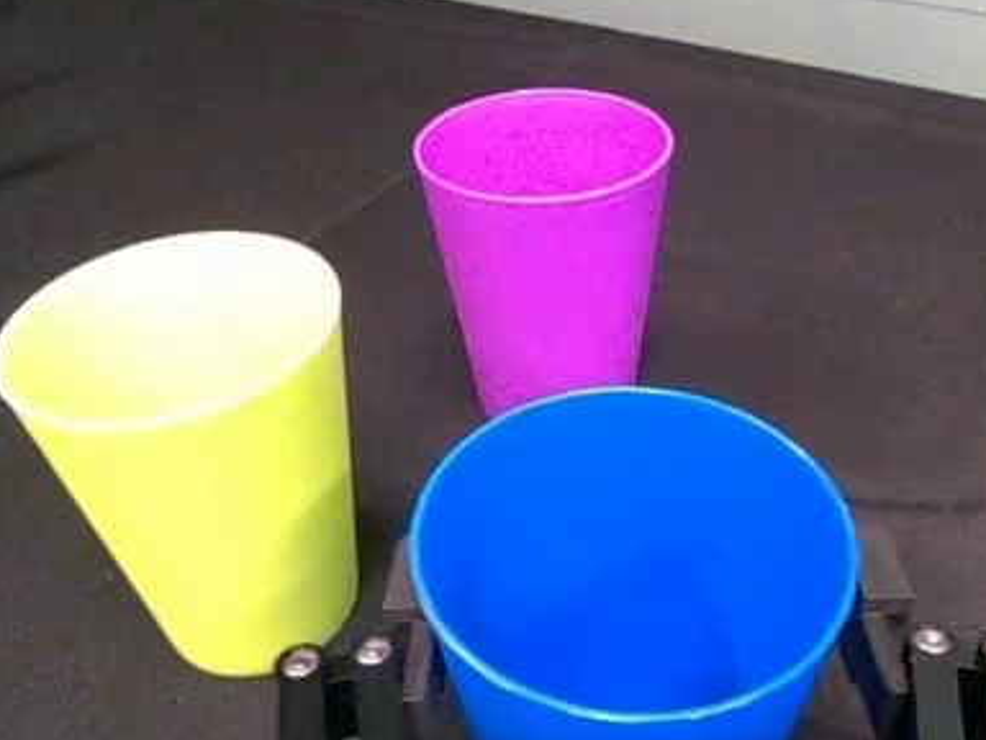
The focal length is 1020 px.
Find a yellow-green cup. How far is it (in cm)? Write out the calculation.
Position in the image: (170, 373)
Edge pixels: (111, 253), (352, 601)
Apparent span = sqrt((352 - 111)**2 + (601 - 253)**2) = 423 px
Physical span ~ 9.1 cm
Distance from the camera = focal length * physical span / apparent span = 1020 * 9.1 / 423 = 21.9 cm
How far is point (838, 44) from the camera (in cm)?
75.2
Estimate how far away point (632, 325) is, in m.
0.262
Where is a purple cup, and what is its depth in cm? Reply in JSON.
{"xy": [525, 168], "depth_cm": 28.3}
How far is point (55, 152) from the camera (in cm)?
44.3
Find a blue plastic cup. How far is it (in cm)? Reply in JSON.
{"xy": [638, 558], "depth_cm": 19.1}
